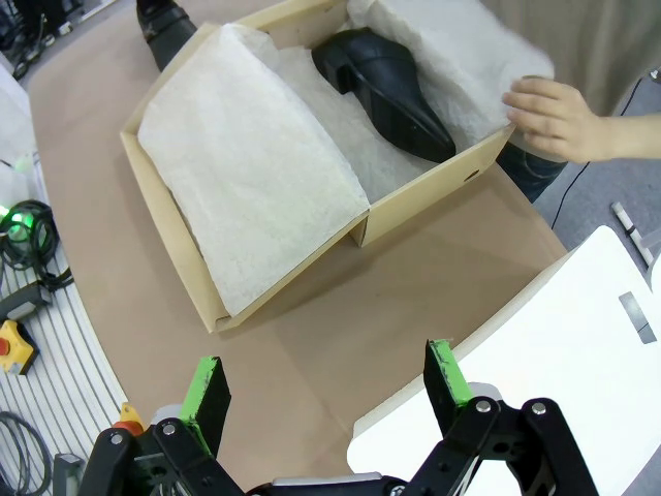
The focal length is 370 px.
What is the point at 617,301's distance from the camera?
1.333 feet

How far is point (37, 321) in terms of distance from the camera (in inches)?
22.15

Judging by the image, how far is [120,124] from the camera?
525mm

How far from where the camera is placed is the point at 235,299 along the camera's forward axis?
426 mm

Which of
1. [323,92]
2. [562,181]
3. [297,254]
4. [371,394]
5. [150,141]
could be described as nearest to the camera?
[297,254]

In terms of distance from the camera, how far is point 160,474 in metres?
0.09

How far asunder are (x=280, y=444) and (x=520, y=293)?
1.116ft

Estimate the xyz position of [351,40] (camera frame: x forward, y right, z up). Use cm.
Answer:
(46.6, 2.9, 30.1)

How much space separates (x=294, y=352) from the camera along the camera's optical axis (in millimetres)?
423

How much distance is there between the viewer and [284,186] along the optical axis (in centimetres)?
38.2

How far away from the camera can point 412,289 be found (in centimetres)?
44.2

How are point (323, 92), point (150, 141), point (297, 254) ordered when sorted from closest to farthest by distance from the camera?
1. point (297, 254)
2. point (150, 141)
3. point (323, 92)

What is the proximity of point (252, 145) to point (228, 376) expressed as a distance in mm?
268

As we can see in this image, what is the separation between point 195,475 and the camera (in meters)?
0.07

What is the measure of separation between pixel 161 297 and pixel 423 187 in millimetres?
344

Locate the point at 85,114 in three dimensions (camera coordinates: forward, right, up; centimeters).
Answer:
(53.7, -44.4, 25.5)

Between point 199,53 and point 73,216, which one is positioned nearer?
point 199,53

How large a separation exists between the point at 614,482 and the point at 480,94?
560 millimetres

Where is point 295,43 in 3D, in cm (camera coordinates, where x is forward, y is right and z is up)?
(51.8, -5.5, 33.0)

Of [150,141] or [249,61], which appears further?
[150,141]

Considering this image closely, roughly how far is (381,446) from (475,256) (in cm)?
27.9

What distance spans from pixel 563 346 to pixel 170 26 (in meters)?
0.75

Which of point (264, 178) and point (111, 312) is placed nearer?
point (264, 178)
